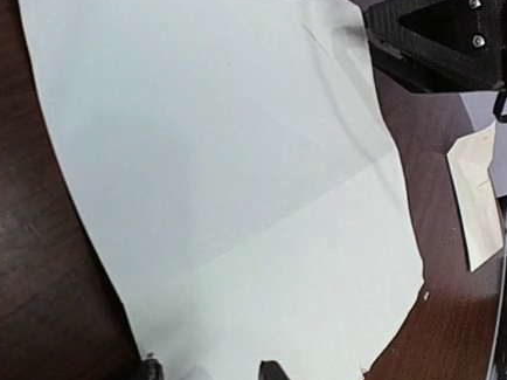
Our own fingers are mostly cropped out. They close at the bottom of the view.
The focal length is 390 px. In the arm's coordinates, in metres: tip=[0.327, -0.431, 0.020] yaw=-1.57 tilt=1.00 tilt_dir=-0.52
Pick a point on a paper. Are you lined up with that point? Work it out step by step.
Paper: pixel (470, 156)
Spot straight below the gripper: (184, 374)
Gap right in the picture ≈ 0.358 m
Gap up in the picture ≈ 0.173 m
Picture right, in the arm's axes = (cos(yaw), sin(yaw)) = (cos(-1.57), sin(-1.57)) = (0.001, -1.000)
Picture up, in the arm's axes = (-sin(yaw), cos(yaw)) = (1.000, 0.001)
Move = gap right · picture right + gap up · picture up = 0.358 · (0.001, -1.000) + 0.173 · (1.000, 0.001) = (0.173, -0.358) m
Target = tip + move = (0.327, -0.431) + (0.173, -0.358) = (0.500, -0.789) m
Distance to move = √(0.173² + (-0.358)²) = 0.398 m
Lined up (within 0.02 m)? 0.398 ≥ 0.02, so no
